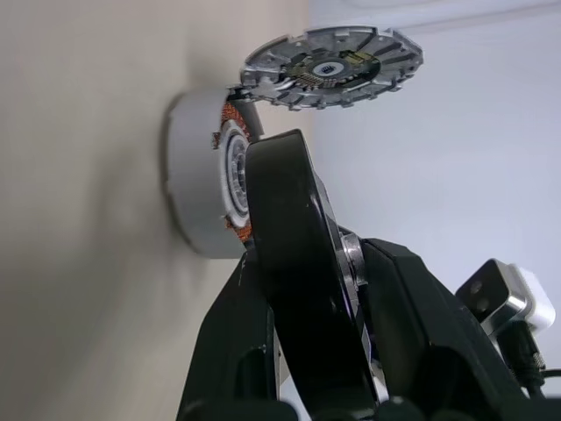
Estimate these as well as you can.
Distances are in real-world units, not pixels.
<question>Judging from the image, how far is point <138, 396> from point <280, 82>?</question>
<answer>Around 14.9 cm.</answer>
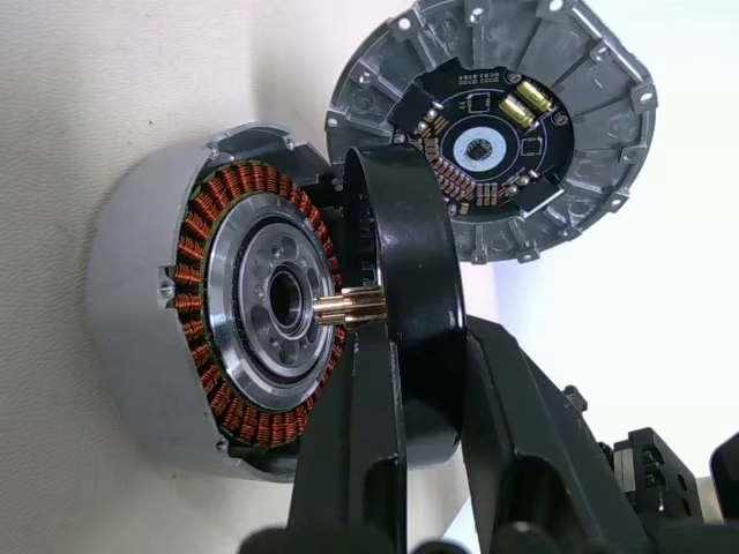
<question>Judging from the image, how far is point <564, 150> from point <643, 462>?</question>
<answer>Around 14.3 cm.</answer>
